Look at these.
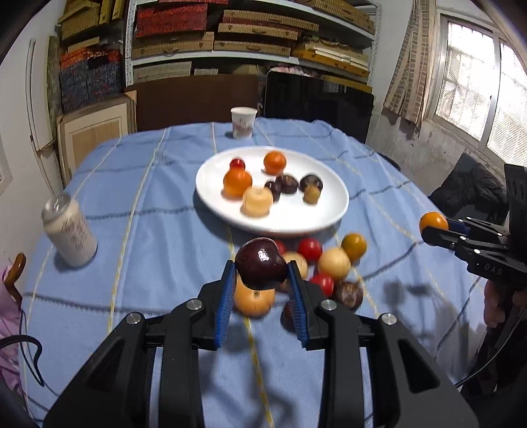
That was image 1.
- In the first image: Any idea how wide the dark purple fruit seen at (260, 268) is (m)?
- 0.027 meters
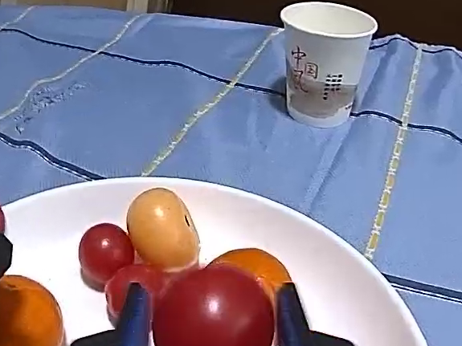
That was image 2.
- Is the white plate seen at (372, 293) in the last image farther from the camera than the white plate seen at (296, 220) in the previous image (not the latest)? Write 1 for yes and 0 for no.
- 0
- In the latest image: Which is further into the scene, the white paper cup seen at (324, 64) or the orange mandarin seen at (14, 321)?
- the white paper cup
